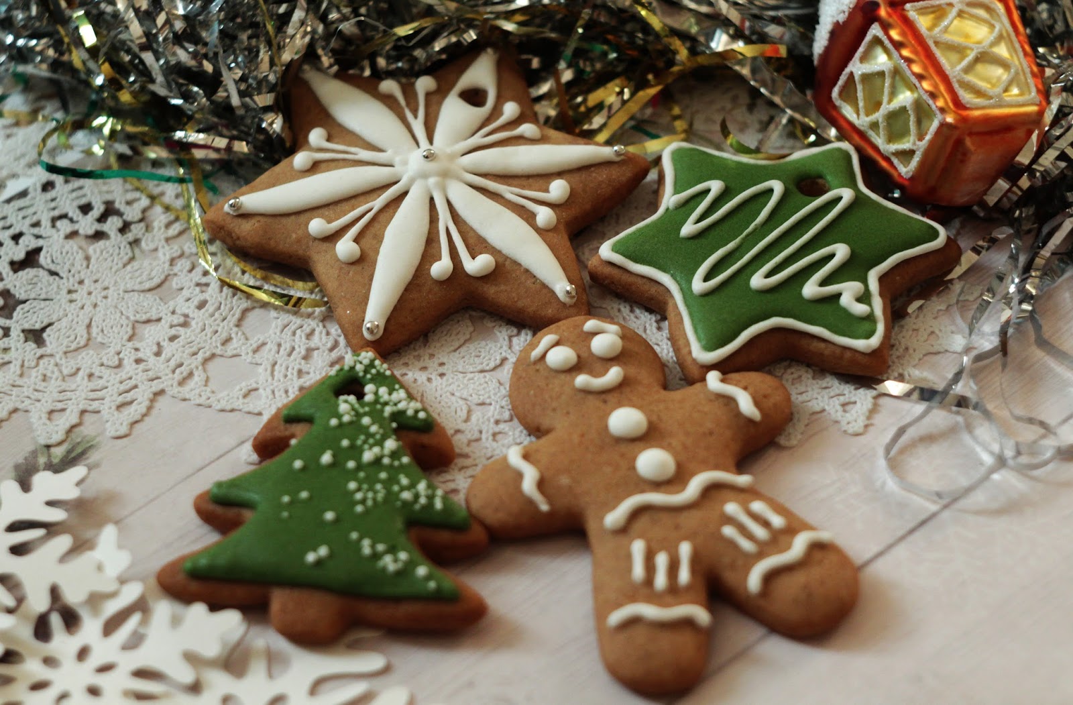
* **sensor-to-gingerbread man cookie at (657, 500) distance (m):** 0.300
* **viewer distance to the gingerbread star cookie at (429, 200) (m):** 0.350
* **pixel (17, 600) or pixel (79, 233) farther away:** pixel (79, 233)
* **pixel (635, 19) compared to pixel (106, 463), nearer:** pixel (106, 463)
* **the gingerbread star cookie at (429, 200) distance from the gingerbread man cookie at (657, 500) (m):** 0.099
